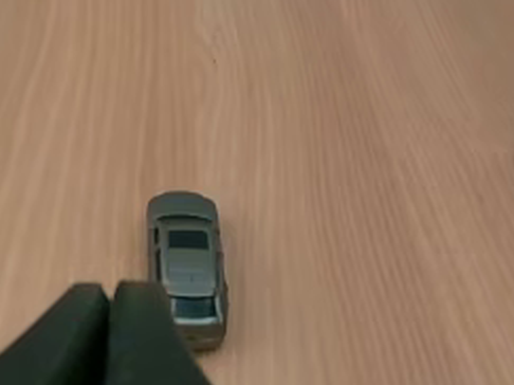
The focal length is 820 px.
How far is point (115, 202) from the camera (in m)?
0.325
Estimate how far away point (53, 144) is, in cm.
35.2
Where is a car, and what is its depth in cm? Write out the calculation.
Pixel: (187, 263)
Edge pixels: (149, 275), (222, 266)
Size in the image = sqrt((222 - 149)^2 + (275 - 266)^2) = 74 px
Real size ≈ 2.4 cm
Depth = focal length * real size / size in the image = 820 * 2.4 / 74 = 26.6 cm
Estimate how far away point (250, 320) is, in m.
0.280
